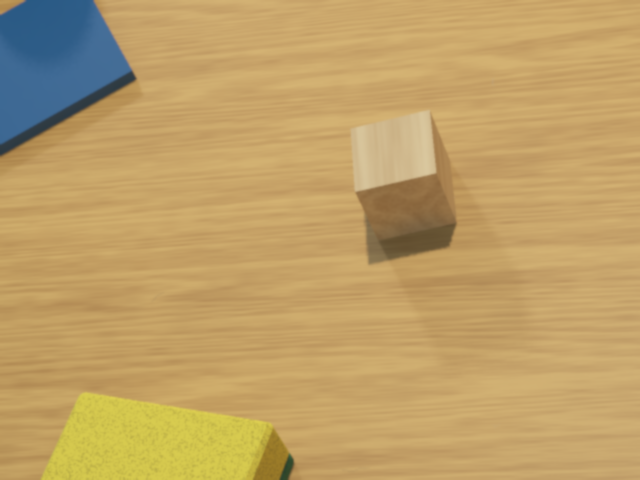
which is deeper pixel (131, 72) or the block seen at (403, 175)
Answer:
pixel (131, 72)
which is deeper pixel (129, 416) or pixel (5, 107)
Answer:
pixel (5, 107)
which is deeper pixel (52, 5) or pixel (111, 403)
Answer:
pixel (52, 5)
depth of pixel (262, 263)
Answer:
82.9 centimetres
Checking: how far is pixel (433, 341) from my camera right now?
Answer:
77.6 centimetres
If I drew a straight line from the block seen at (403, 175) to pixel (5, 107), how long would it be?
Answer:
24.4 centimetres
